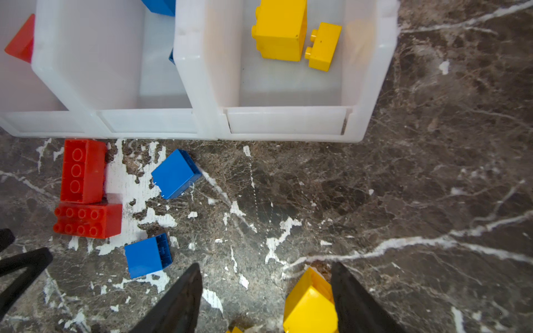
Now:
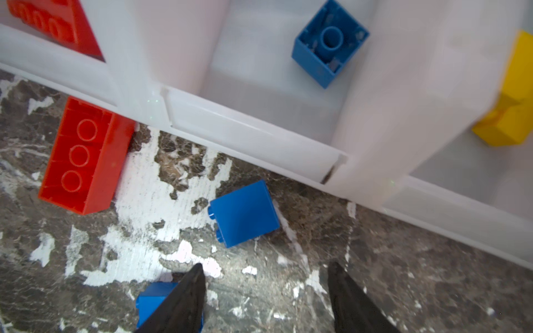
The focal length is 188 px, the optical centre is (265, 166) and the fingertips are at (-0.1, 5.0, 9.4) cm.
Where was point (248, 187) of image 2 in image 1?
[169, 156]
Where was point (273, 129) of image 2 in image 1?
[155, 111]
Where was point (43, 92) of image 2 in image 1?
[59, 145]
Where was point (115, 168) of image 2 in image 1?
[99, 173]
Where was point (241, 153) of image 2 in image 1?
[157, 133]
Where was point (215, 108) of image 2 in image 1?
[125, 111]
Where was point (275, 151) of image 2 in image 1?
[167, 123]
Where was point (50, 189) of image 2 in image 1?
[65, 194]
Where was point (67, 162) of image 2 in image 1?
[71, 176]
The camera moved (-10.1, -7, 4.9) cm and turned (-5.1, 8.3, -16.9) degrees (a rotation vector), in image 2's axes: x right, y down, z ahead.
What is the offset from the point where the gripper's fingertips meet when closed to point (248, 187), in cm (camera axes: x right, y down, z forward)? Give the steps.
Match in image 1: (169, 156)
Lens distortion: small
Without the rotation = (169, 156) rotated by (5.1, -8.3, 16.9) degrees = (141, 103)
Disparity in x = 141 - 248 = -107 px
Pixels from centre = 141 - 265 = -124 px
Depth = (focal length * move right - pixels from centre * move ahead) / disparity = (188 * (-10.1) - (-124) * 4.9) / (-107) = (-1898.8 - (-607.6)) / (-107) = -1291.2 / (-107) = 12.1 cm
Right of the camera ≈ -1.1 cm
Down from the camera ≈ 1.2 cm
Offset = (right, down, depth) - fingertips = (-1.1, 1.2, 12.1) - (-0.1, 5.0, 9.4) = (-1.0, -3.8, 2.7) cm
Between the fingers? no
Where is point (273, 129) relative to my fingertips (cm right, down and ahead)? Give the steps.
Match in image 1: (155, 111)
Lens distortion: small
Without the rotation = (155, 111) rotated by (5.1, -8.3, 16.9) degrees = (137, 47)
Disparity in x = 137 - 273 = -136 px
Pixels from centre = 137 - 265 = -128 px
Depth = (focal length * move right - pixels from centre * move ahead) / disparity = (188 * (-10.1) - (-128) * 4.9) / (-136) = (-1898.8 - (-627.2)) / (-136) = -1271.6 / (-136) = 9.3 cm
Right of the camera = (x - centre x) * depth / focal length = (273 - 265) * 9.3 / 188 = 0.4 cm
Down from the camera = (y - centre y) * depth / focal length = (129 - 166) * 9.3 / 188 = -1.8 cm
Offset = (right, down, depth) - fingertips = (0.4, -1.8, 9.3) - (-0.1, 5.0, 9.4) = (0.5, -6.8, -0.1) cm
Between the fingers? no
